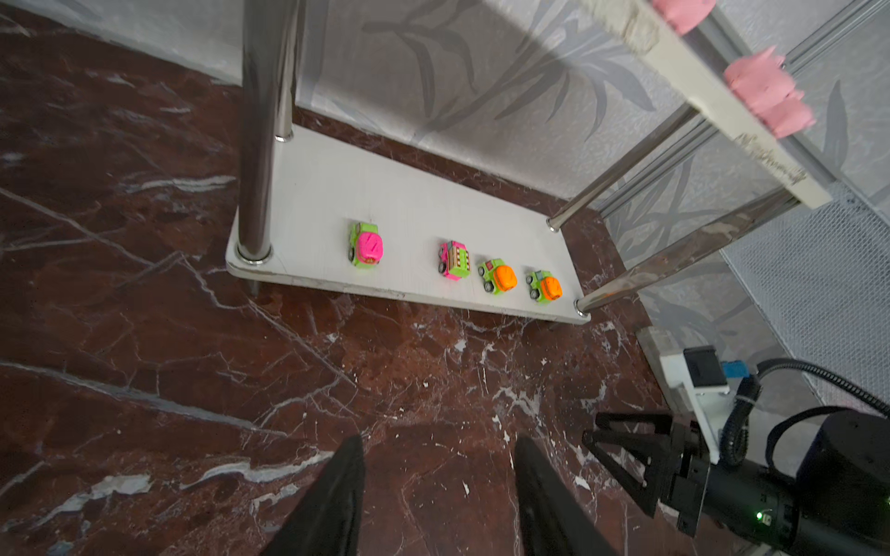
my fingertips and the pink pig at <761, 84>, less than 20 cm apart? Answer yes or no.
=> no
